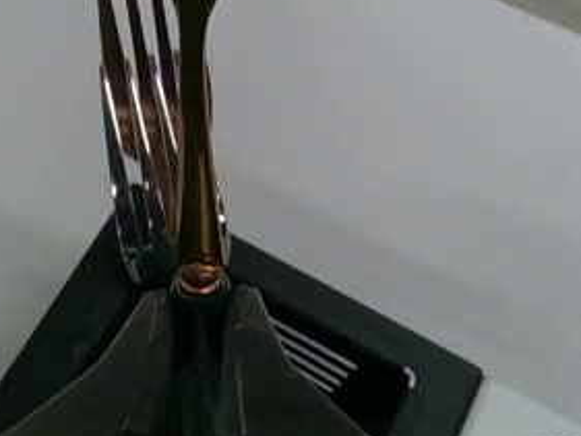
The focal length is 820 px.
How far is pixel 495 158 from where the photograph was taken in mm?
389

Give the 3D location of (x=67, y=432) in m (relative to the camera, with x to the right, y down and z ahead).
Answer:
(-0.023, 0.022, 0.082)

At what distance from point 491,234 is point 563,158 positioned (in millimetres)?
56

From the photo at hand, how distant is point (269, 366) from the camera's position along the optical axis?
0.342 feet

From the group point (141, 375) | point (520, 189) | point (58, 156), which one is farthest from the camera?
point (520, 189)

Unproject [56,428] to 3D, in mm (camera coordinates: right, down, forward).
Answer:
(-24, 22, 84)

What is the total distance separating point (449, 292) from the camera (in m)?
0.36

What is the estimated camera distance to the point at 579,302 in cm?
36.7

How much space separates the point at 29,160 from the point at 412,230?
0.17 meters

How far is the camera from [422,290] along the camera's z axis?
360mm

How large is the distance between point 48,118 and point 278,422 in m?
0.31

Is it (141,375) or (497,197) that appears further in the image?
(497,197)

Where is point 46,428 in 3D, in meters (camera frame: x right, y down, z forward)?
(-0.026, 0.022, 0.084)

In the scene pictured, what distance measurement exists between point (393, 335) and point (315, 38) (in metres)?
0.22

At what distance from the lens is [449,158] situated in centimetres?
38.6

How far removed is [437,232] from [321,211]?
0.05m

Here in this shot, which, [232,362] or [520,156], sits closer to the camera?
[232,362]

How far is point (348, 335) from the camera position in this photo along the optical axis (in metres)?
0.21

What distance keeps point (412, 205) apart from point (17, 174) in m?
0.18

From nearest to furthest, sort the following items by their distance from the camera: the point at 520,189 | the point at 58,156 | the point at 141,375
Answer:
the point at 141,375, the point at 58,156, the point at 520,189

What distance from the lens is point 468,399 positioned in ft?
0.70

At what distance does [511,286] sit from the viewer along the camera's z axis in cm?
36.6

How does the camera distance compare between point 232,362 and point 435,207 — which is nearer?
point 232,362
